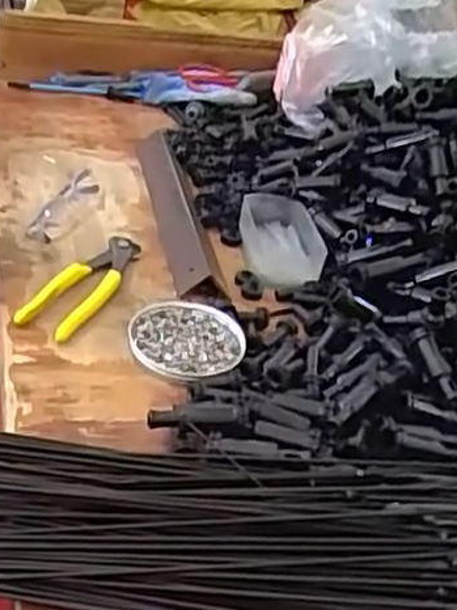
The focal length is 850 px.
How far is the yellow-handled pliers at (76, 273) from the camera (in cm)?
73.3
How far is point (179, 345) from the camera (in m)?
0.68
